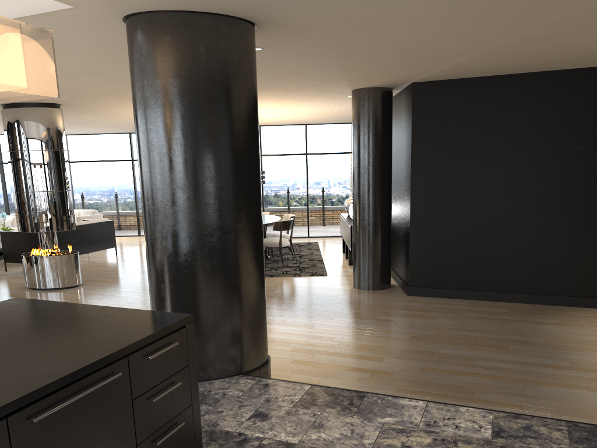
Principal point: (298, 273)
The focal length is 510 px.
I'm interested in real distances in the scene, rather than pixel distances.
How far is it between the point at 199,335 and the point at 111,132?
36.8 feet

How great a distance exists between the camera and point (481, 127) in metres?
6.21

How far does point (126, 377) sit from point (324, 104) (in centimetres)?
731

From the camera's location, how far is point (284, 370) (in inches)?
177

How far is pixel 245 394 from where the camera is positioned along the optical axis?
3537 millimetres

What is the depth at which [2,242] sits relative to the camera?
9.33m

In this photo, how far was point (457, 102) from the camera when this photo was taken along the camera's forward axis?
6258mm

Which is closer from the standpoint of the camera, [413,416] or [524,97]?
[413,416]

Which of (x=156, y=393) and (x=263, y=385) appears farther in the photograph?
(x=263, y=385)

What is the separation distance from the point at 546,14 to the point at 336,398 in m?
3.03

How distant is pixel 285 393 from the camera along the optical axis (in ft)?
11.6

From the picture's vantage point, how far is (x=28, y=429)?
1.63 metres

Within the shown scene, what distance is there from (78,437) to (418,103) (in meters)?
5.81

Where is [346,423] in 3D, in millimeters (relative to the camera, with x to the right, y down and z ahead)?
(290, 904, 3106)

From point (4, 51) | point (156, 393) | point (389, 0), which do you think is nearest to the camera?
point (4, 51)

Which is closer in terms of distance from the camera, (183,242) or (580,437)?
(580,437)

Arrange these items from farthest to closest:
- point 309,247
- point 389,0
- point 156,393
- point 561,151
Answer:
point 309,247
point 561,151
point 389,0
point 156,393

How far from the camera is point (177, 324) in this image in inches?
92.0

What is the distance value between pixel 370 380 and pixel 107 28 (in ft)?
10.9

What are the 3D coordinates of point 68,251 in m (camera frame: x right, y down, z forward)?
(-3.54, -0.34, 7.93)

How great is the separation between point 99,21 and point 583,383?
176 inches

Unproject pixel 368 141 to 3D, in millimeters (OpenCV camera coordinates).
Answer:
(931, -1762, 6881)

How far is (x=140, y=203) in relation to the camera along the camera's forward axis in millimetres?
13922
